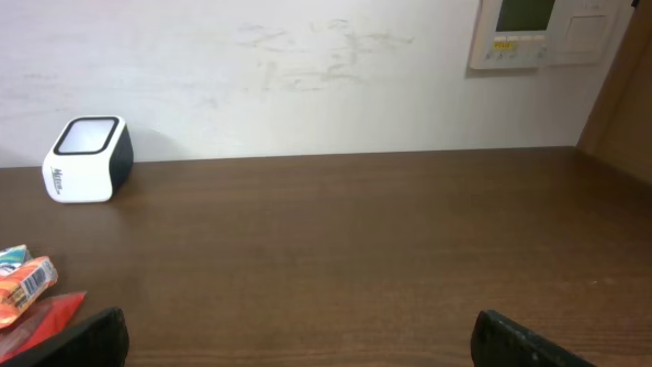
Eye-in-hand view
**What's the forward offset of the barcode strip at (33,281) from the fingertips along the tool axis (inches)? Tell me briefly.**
The barcode strip at (33,281): 6.1 inches.

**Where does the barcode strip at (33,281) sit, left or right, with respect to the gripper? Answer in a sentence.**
For the barcode strip at (33,281), it's left.

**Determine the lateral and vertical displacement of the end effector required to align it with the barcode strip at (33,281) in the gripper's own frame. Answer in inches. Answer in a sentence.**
It's 8.3 inches left and 4.2 inches down.

